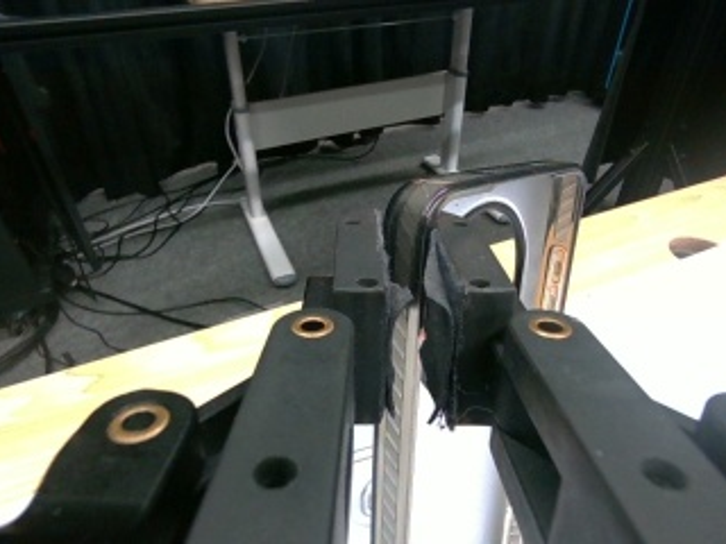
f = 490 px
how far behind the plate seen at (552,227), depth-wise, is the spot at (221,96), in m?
~1.642 m
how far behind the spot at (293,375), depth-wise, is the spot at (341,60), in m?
~1.684 m
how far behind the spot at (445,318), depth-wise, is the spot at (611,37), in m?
~2.241 m
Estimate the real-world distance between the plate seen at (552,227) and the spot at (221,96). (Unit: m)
~1.844 m
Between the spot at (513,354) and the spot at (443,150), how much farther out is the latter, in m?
~1.716 m
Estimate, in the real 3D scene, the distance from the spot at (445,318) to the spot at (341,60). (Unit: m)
~1.832 m
